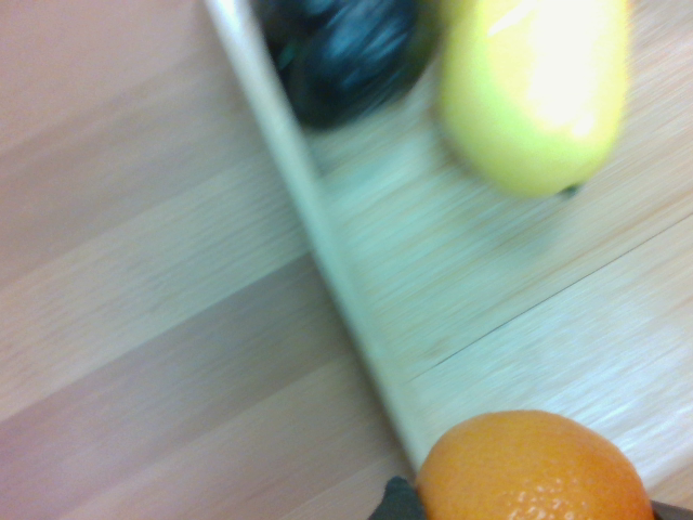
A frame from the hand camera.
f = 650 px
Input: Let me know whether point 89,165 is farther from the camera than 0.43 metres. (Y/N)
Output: N
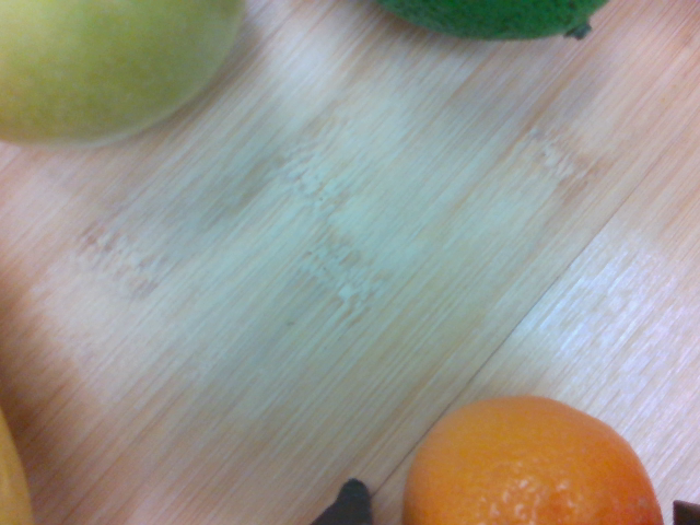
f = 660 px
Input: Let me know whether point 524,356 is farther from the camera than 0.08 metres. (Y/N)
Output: Y
